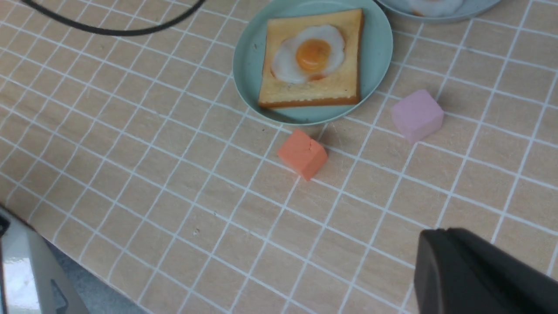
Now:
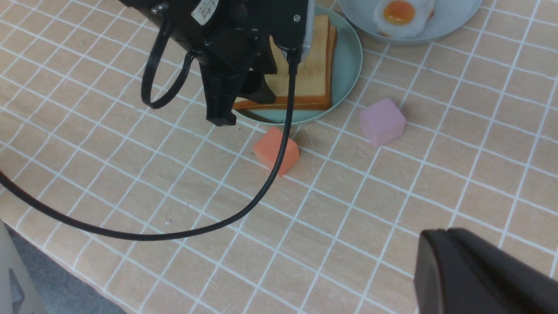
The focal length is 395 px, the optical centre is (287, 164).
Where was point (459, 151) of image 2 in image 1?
[507, 143]
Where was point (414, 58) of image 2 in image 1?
[453, 38]
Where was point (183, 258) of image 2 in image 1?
[213, 269]
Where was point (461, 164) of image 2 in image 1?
[509, 158]
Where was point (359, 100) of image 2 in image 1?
[391, 90]
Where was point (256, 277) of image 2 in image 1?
[286, 288]
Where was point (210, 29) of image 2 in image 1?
moved
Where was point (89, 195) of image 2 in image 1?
[118, 207]
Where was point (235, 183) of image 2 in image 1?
[261, 189]
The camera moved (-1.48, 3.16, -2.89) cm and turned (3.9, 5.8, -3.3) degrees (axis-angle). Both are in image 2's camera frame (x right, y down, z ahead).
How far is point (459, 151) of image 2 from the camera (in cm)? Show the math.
Same point in image 1: (507, 143)
Lens distortion: small
Corrected for the turn = (507, 143) rotated by (-3.9, -5.8, 3.3) degrees = (457, 181)
Disparity in y = 181 − 151 = 30 px
Pixels from centre = 181 − 164 = 17 px
Depth = (focal length × move down − pixels from centre × move ahead) ÷ disparity = (395 × 3.16 − 17 × (-2.89)) ÷ 30 = (1248.2 − (-49.13)) ÷ 30 = 1297.33 ÷ 30 = 43.2 cm
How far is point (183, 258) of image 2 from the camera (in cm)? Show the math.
Same point in image 1: (213, 269)
Lens distortion: small
Corrected for the turn = (213, 269) rotated by (-3.9, -5.8, 3.3) degrees = (162, 296)
Disparity in y = 296 − 258 = 38 px
Pixels from centre = 296 − 164 = 132 px
Depth = (focal length × move down − pixels from centre × move ahead) ÷ disparity = (395 × 3.16 − 132 × (-2.89)) ÷ 38 = (1248.2 − (-381.48)) ÷ 38 = 1629.68 ÷ 38 = 42.9 cm
